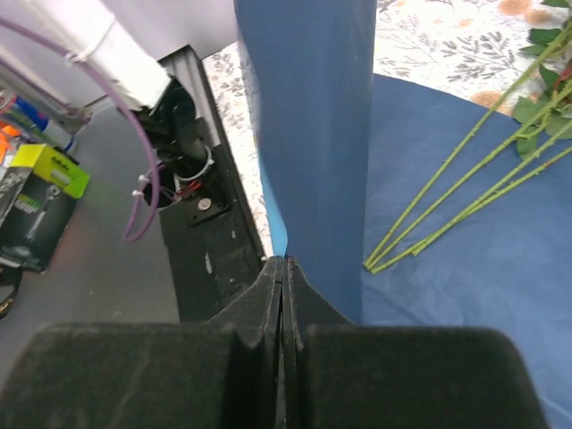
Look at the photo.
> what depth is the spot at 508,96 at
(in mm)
Approximately 436 millimeters.
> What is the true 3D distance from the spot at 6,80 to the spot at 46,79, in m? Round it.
Straight line: 0.08 meters.
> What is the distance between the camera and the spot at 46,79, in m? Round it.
I'd say 0.66 meters.
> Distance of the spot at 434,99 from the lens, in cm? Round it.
The spot at 434,99 sits about 47 centimeters away.
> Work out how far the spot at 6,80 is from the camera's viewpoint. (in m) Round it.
Looks like 0.59 meters.
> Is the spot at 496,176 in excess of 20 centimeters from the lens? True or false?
true
